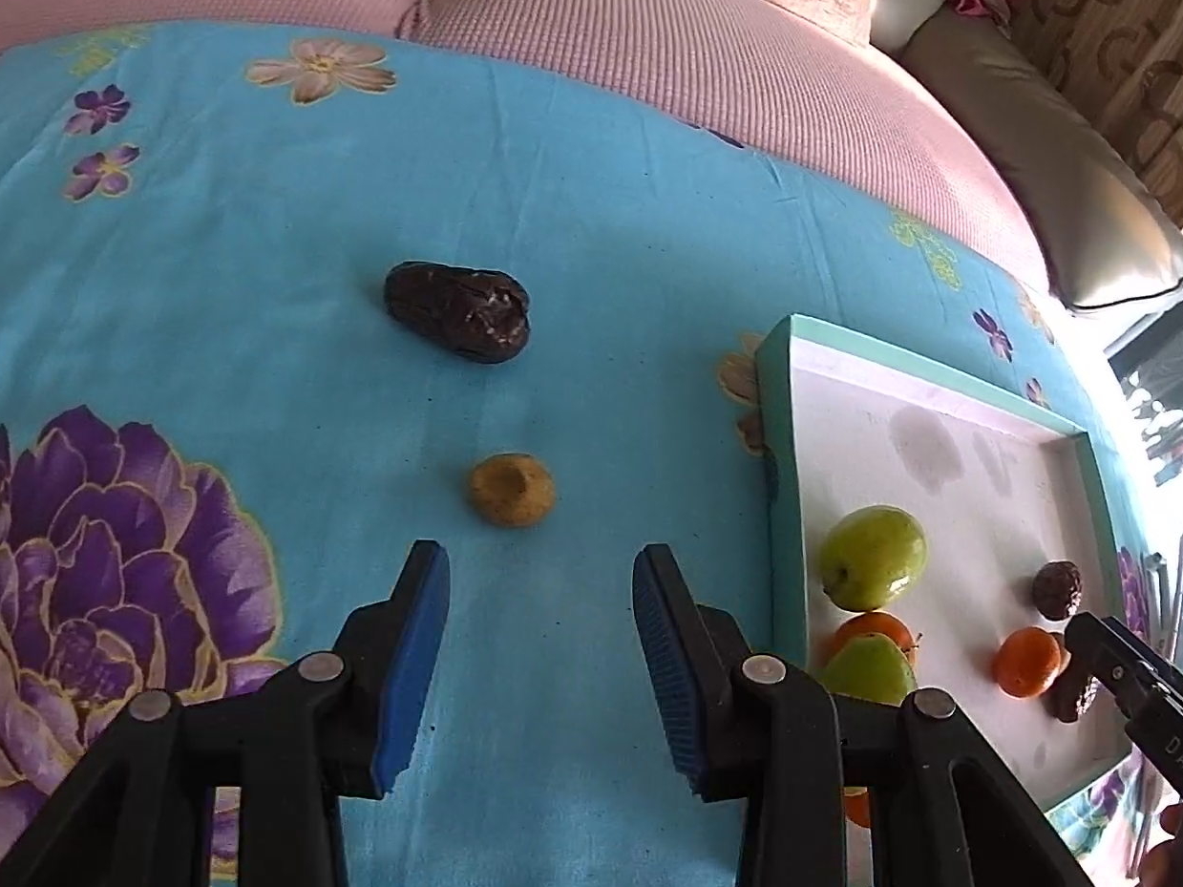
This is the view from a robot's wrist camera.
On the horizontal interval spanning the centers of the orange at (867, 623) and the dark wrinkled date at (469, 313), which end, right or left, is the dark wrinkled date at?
left
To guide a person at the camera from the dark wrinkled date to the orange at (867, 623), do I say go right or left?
right
